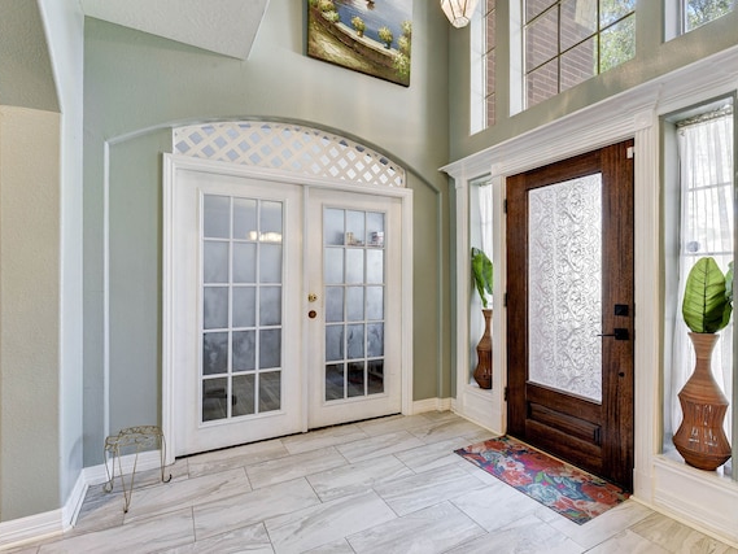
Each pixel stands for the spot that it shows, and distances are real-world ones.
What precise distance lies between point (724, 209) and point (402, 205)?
7.68 ft

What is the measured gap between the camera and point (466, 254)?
360 centimetres

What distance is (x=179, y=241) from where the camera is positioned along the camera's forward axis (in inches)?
113

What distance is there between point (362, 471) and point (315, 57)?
322 cm

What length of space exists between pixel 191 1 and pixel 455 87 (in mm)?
2372

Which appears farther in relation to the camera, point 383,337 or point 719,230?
point 383,337

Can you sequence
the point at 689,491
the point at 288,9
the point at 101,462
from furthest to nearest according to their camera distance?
the point at 288,9 > the point at 101,462 > the point at 689,491

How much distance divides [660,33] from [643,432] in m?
2.34

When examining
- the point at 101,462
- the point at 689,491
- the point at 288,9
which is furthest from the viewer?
the point at 288,9

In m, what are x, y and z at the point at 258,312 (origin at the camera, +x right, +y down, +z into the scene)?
(-0.89, 0.28, 3.14)

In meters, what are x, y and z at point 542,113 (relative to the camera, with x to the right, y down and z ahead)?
(1.34, -1.25, 2.88)

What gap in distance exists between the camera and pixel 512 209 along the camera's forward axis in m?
3.10

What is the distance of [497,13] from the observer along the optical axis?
327 centimetres

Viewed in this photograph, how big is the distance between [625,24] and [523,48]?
0.88 metres

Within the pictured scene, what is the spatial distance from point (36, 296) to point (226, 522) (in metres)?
1.54

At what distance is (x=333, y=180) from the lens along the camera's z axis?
3.31m

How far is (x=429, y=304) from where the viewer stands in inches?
149

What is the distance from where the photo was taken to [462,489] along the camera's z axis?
237cm

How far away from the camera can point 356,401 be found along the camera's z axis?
350 cm

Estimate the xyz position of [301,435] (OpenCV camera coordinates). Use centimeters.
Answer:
(-56, 132, 322)

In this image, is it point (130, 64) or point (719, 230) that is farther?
point (130, 64)

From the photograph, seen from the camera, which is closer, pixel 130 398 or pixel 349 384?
pixel 130 398

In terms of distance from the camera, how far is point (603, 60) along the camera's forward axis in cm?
263
